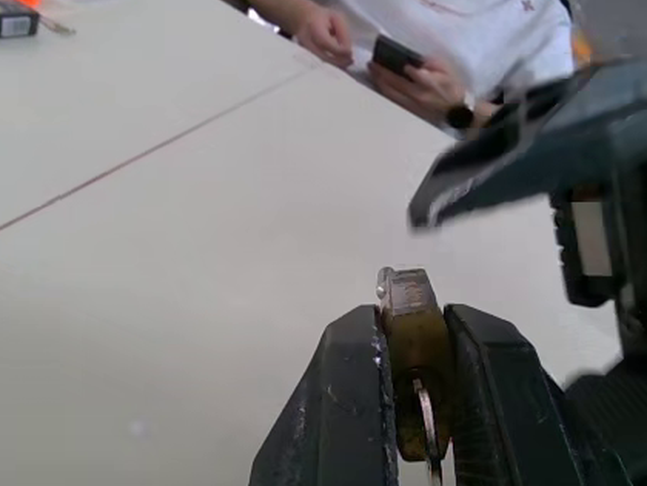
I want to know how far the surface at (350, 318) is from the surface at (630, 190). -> 8.6 centimetres
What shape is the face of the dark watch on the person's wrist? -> Round
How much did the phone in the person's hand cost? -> The photo can't tell.
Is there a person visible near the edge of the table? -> Yes, a person is partly visible at the far edge of the table.
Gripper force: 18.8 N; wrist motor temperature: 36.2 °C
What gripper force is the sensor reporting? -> The sensor reports a gripper force of 18.8 N.
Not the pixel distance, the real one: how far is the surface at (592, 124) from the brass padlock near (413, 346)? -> 5.7 centimetres
